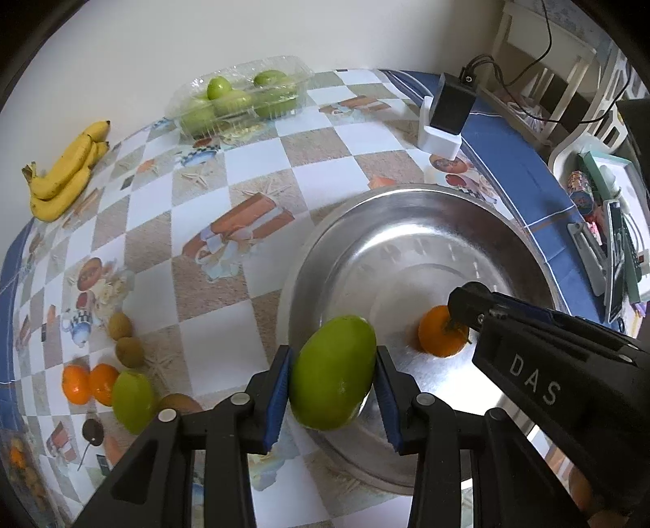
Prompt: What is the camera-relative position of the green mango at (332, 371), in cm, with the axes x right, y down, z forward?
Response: (0.1, 3.4, 9.7)

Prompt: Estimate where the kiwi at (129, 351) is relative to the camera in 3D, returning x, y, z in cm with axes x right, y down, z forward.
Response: (-16.0, 5.2, 14.8)

